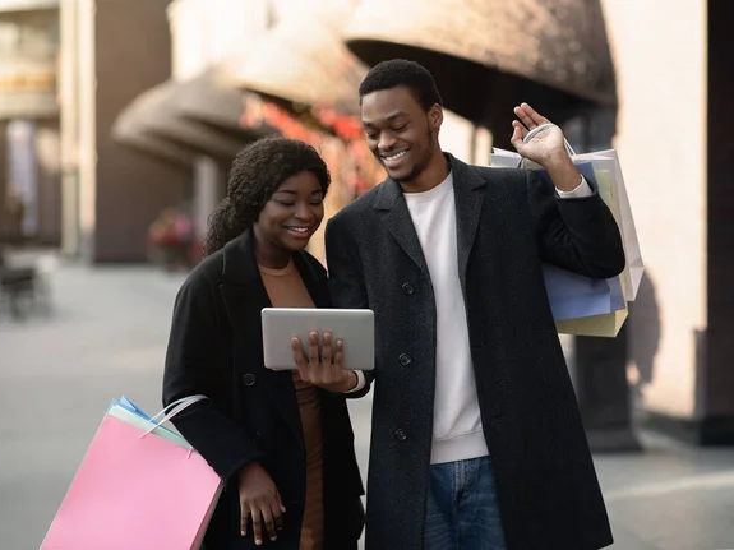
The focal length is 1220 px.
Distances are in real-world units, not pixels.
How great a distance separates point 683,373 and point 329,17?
8480 mm

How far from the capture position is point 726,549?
597cm

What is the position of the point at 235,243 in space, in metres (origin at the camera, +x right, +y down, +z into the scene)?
(-0.37, -0.09, 3.42)

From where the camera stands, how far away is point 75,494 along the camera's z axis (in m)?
3.26

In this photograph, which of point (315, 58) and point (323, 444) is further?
point (315, 58)

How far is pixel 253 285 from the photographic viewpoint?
11.0 ft

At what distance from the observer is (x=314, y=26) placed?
16.1m

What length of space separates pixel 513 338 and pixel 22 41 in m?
75.2

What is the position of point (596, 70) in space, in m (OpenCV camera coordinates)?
(1.91, -1.70, 10.13)

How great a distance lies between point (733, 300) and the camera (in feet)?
29.6

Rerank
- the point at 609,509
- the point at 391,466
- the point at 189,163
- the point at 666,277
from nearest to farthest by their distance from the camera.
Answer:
the point at 391,466, the point at 609,509, the point at 666,277, the point at 189,163

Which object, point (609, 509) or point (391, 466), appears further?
point (609, 509)

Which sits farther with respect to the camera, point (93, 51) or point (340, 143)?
point (93, 51)

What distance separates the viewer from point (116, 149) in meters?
47.1

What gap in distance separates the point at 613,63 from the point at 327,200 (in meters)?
7.18

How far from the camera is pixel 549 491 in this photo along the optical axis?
3.20 meters

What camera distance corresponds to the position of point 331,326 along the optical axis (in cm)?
295

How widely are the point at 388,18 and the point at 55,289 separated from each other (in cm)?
2236

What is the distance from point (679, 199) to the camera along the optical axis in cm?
921

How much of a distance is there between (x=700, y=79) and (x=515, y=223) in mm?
6085

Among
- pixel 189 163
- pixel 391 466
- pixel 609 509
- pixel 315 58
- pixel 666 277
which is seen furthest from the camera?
pixel 189 163

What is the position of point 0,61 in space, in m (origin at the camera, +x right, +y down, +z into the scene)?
(-21.08, -12.27, 69.88)

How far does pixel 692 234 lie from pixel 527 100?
3021 millimetres
